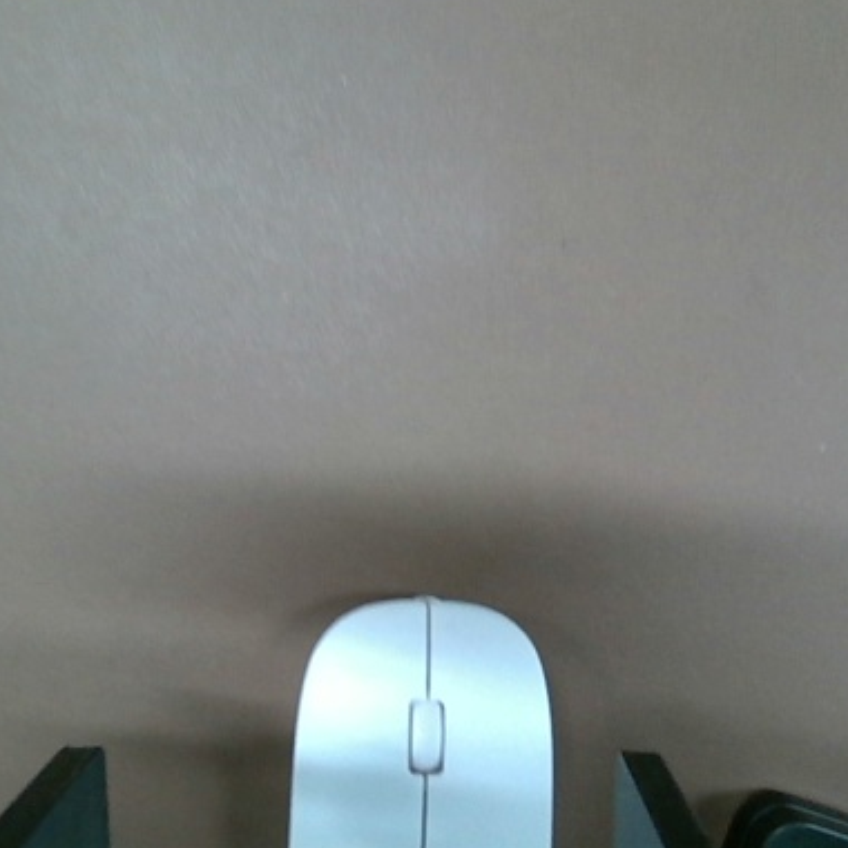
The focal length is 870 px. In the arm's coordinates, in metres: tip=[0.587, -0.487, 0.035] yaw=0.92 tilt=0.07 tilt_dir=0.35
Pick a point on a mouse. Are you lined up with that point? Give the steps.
Mouse: at (422, 782)
Where the gripper would land: (364, 707)
Gap right in the image ~ 0.013 m
Gap up in the image ~ -0.017 m
Image right, in the arm's axes = (cos(yaw), sin(yaw)) = (cos(0.92), sin(0.92)) = (0.606, 0.796)
Image up, in the arm's axes = (-sin(yaw), cos(yaw)) = (-0.796, 0.606)
Move = gap right * image right + gap up * image up = 0.013 * (0.606, 0.796) + (-0.017) * (-0.796, 0.606) = (0.021, 0.000) m
Goal = tip + move = (0.587, -0.487) + (0.021, 0.000) = (0.608, -0.487) m
Distance to move = sqrt(0.021**2 + 0.000**2) = 0.021 m
Lined up (within 0.02 m)? 0.021 >= 0.02, so no
